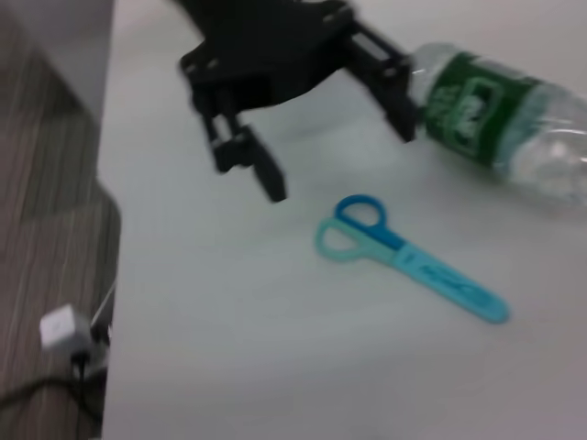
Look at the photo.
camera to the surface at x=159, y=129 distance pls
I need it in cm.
45.8 centimetres from the camera.
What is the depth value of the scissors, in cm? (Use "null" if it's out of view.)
32.7 centimetres, roughly.
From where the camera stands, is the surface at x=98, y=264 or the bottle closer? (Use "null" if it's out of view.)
That would be the bottle.
